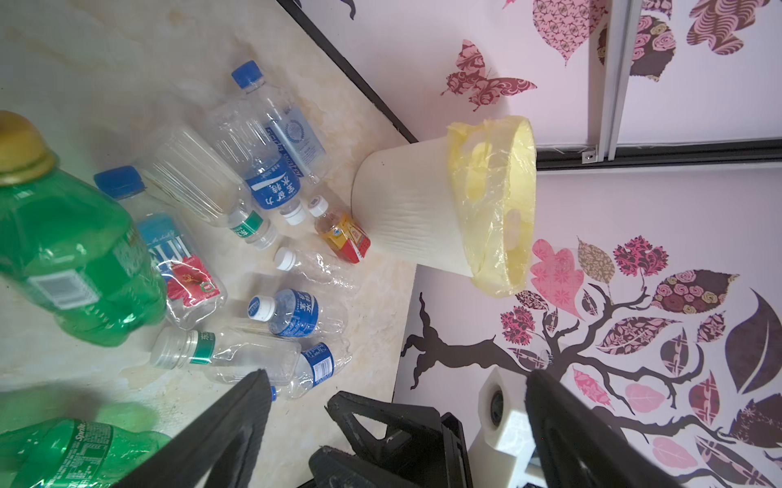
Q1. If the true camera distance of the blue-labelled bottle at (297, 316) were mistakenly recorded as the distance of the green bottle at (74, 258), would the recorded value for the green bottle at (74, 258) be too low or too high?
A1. too high

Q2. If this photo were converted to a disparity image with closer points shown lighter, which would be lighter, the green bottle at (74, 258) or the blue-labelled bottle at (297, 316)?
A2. the green bottle

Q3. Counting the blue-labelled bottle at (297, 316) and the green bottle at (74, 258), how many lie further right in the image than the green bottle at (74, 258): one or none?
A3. one

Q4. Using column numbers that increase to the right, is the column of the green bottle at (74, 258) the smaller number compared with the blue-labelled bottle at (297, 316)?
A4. yes

